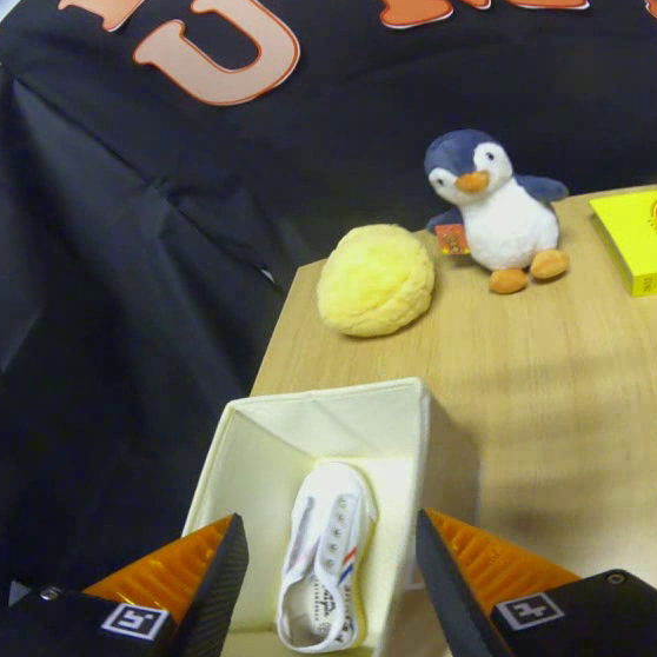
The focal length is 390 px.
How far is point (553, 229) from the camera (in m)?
0.38
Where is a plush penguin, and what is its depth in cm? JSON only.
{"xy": [502, 201], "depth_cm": 37.2}
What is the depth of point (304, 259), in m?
0.99
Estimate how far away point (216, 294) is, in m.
0.94
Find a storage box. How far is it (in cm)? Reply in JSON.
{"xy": [376, 425], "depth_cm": 29.9}
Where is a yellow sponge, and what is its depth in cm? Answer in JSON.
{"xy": [376, 284], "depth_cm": 44.1}
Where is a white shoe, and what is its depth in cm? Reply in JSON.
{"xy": [334, 513], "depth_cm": 32.3}
